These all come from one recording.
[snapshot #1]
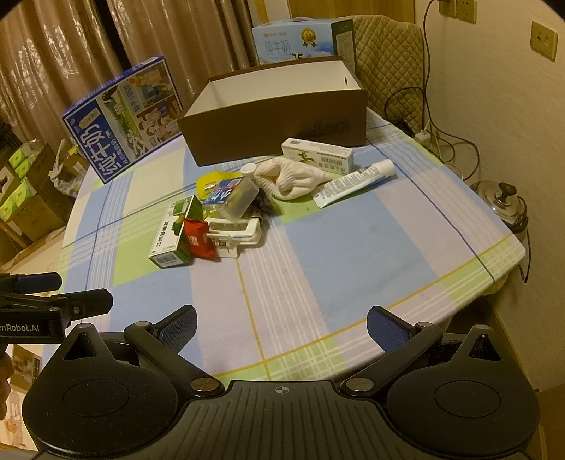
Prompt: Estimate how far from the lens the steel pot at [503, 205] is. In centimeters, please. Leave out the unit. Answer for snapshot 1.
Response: 49.5

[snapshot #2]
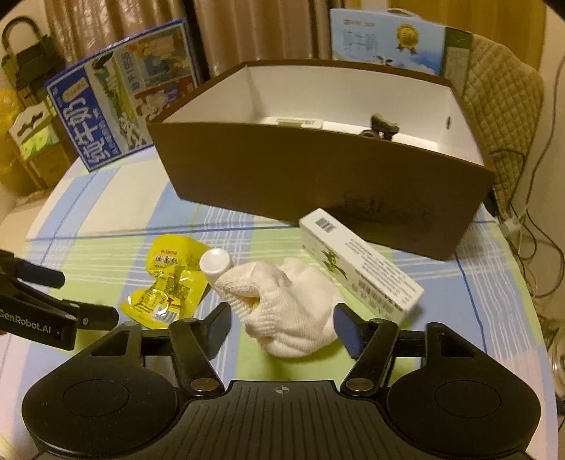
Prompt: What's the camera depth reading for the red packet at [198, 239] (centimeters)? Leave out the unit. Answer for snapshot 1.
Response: 33.4

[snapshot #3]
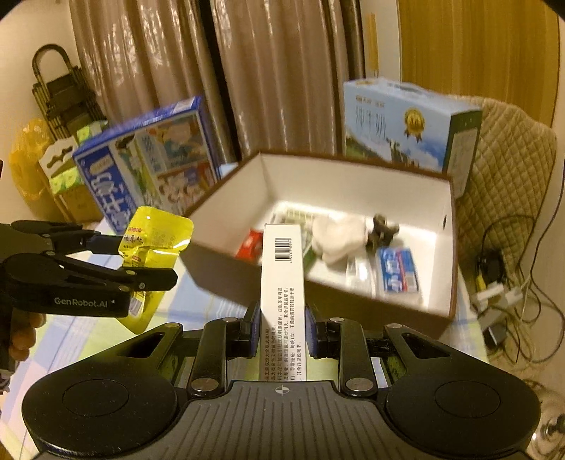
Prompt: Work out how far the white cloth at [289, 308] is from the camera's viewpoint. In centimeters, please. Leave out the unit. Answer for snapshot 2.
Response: 17.1

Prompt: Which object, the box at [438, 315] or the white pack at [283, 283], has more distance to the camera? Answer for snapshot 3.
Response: box

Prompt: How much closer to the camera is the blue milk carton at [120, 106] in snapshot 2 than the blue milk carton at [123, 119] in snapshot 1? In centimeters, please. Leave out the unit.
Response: 13.7

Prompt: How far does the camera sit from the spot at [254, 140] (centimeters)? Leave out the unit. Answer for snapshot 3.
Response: 152.9

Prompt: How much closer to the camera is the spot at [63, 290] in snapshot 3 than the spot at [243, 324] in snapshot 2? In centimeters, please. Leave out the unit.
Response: 11.8

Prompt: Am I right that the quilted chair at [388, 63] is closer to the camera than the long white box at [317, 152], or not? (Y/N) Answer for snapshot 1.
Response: N

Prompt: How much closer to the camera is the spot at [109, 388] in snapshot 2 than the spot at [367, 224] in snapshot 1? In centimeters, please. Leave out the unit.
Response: 30.3

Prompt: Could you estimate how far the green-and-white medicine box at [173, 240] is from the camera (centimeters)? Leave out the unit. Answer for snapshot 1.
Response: 34.7

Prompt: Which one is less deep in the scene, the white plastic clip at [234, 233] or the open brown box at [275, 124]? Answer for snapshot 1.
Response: white plastic clip

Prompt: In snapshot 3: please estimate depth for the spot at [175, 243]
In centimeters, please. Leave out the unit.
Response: 21.5

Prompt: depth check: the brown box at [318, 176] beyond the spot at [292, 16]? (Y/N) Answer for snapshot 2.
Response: N

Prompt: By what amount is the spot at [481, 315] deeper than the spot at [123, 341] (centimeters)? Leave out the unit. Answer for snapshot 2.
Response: 12.2

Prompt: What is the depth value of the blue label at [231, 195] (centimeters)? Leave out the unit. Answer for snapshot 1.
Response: 33.2

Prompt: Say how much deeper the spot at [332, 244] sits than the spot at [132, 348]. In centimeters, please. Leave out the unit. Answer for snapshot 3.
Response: 28.6

